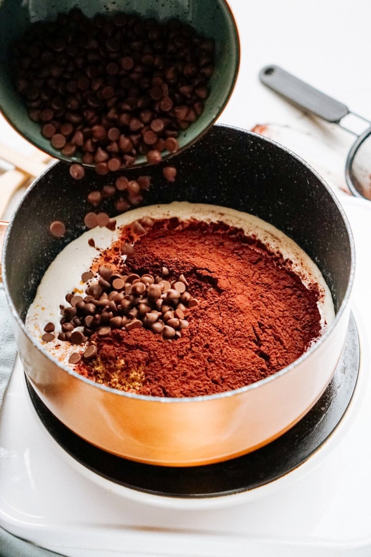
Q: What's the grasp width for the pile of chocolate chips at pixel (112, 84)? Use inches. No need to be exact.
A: 4 in
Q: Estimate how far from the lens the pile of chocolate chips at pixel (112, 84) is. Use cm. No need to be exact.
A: 47 cm
